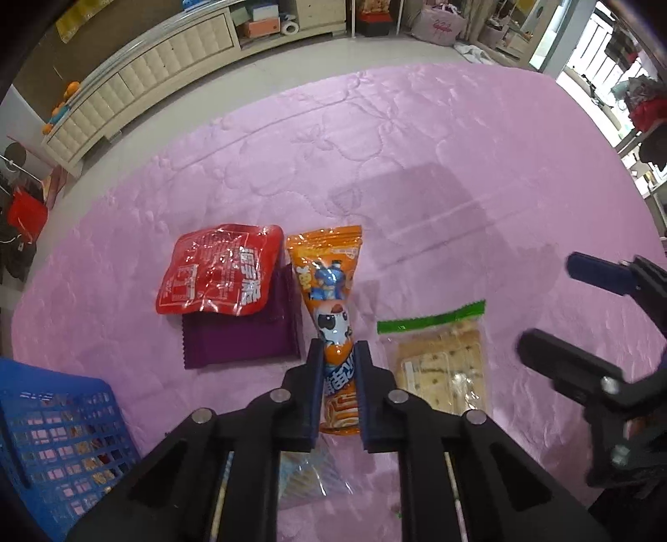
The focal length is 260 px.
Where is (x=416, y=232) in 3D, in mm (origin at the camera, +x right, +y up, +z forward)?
(47, 28, 145)

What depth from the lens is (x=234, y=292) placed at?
0.403 ft

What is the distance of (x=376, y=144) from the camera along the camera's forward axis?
162mm

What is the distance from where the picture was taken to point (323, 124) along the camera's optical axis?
0.168 meters

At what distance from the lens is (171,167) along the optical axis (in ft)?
0.537

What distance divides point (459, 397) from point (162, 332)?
7.16 inches

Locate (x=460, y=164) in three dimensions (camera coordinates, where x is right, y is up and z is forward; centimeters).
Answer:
(8.9, 8.4, 15.7)

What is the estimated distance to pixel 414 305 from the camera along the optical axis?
13.4cm

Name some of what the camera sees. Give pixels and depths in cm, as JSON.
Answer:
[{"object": "pink quilt", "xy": [417, 166], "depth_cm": 15.7}, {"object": "red packet", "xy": [217, 271], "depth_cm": 12.5}]

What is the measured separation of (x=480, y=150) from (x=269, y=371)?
217 mm

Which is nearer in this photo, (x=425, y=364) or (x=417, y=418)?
(x=417, y=418)

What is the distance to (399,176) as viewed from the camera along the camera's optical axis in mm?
155

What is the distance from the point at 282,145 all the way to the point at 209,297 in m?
0.117

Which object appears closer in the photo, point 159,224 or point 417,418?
point 417,418

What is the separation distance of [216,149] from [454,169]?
0.179m

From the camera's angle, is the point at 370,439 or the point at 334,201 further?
the point at 334,201

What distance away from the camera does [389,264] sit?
0.460 feet

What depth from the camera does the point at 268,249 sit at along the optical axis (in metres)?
0.134
